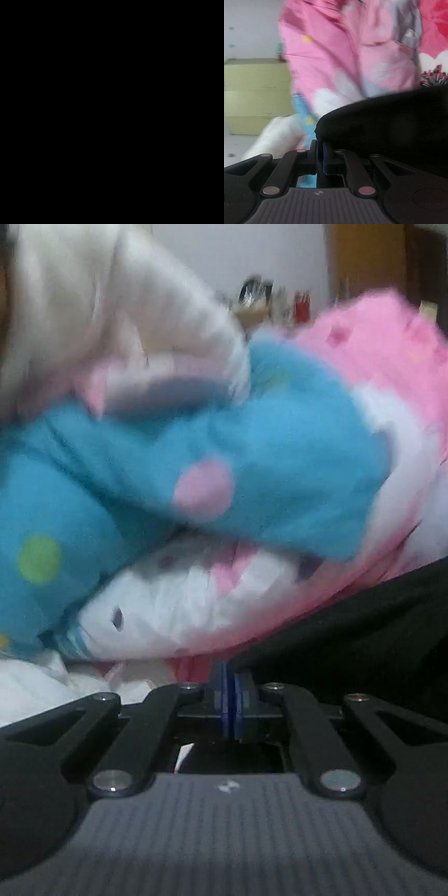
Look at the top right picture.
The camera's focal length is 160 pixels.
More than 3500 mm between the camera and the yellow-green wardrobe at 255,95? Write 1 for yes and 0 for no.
0
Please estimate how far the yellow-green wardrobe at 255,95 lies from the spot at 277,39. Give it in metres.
0.833 m
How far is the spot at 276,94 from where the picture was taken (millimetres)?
1839 mm
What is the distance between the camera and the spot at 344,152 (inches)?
4.0 in
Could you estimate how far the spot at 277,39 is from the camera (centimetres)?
195.7 cm
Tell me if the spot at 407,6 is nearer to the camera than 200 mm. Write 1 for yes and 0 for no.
0
